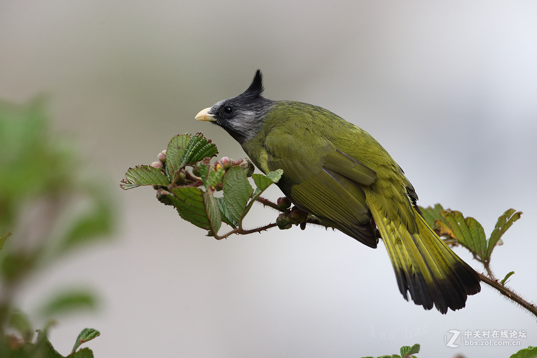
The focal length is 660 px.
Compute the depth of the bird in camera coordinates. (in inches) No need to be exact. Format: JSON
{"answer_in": 17}
